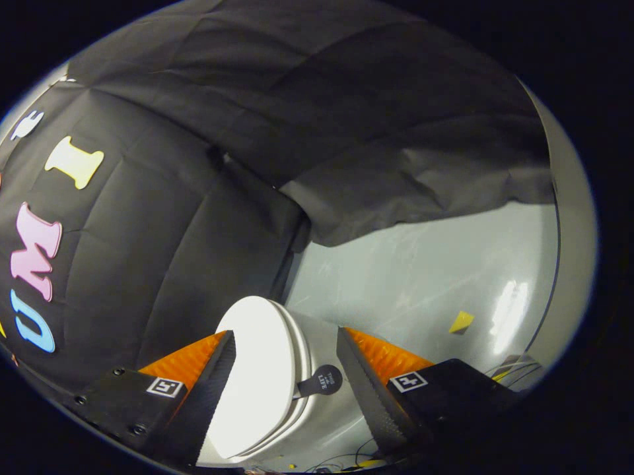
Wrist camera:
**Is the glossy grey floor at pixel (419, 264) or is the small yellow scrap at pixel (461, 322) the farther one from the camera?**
glossy grey floor

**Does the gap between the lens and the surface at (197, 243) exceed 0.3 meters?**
Yes.

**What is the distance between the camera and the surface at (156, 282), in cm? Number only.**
54.5

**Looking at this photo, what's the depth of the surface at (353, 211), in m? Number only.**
0.722

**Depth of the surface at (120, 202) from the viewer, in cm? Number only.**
45.4

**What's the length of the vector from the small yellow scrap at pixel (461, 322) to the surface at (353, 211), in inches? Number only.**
20.4

